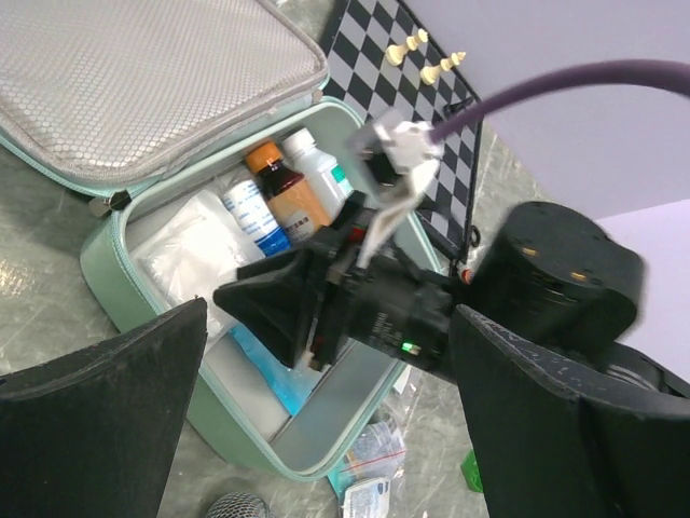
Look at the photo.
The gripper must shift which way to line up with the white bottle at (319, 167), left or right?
The white bottle at (319, 167) lies to the gripper's left.
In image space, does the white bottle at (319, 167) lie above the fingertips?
Yes.
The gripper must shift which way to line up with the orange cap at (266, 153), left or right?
The orange cap at (266, 153) lies to the gripper's left.
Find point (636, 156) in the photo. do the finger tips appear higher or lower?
In the photo, the finger tips appear lower than point (636, 156).
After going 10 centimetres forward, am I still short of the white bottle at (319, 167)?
yes
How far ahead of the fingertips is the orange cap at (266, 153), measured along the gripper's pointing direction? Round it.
Along where the gripper points, the separation between its tips and the orange cap at (266, 153) is 22 centimetres.
